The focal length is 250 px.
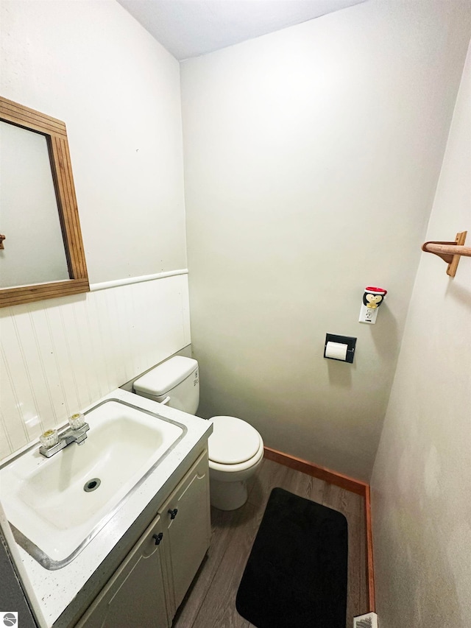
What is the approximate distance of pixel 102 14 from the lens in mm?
984

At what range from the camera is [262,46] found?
3.91ft

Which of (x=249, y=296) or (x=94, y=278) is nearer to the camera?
(x=94, y=278)

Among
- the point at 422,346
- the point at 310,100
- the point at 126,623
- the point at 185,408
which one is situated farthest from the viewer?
the point at 185,408

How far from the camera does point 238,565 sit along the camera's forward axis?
4.02 feet

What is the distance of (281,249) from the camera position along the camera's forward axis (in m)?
1.40

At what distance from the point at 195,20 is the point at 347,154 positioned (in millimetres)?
913

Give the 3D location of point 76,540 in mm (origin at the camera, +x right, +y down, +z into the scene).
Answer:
(-420, 595, 649)

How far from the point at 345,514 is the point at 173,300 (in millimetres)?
1665

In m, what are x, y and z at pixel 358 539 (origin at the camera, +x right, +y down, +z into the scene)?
(0.67, 1.23, 1.35)

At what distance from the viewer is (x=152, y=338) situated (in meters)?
1.46

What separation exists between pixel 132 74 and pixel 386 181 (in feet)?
4.17

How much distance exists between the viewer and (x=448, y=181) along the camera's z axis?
94cm

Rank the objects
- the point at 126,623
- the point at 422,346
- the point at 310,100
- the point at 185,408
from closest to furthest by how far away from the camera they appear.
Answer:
the point at 126,623 → the point at 422,346 → the point at 310,100 → the point at 185,408

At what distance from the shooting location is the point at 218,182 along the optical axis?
4.76 ft

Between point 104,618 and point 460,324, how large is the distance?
121 cm

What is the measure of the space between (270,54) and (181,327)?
1.53m

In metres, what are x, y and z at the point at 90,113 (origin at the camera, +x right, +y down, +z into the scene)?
(-0.59, -0.82, 1.00)

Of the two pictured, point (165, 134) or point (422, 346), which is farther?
point (165, 134)

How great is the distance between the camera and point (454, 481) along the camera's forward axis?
58cm

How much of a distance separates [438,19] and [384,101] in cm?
27

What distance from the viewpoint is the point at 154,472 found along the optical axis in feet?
2.72

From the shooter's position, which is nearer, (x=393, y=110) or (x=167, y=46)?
(x=393, y=110)
